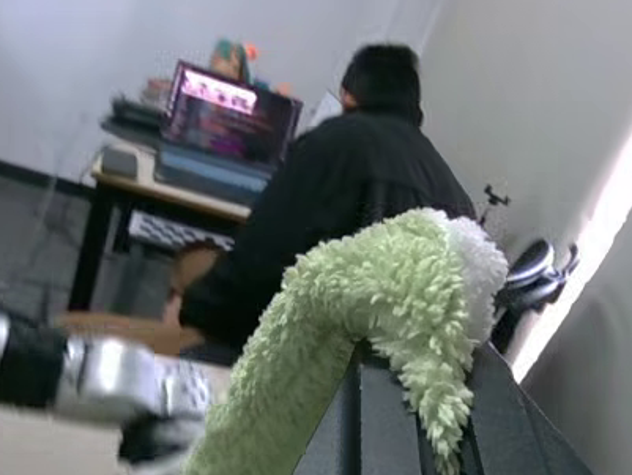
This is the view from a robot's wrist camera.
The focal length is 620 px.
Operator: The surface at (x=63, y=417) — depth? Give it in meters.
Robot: Its depth is about 0.38 m.
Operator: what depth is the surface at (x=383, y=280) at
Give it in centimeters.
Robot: The surface at (x=383, y=280) sits about 9 cm away.
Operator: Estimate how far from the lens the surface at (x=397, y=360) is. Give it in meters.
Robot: It's 0.08 m away.
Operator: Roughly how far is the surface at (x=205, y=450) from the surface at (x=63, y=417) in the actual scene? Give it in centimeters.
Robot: approx 31 cm
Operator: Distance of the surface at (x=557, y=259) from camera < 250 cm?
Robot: yes
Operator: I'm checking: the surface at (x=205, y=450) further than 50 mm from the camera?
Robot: yes
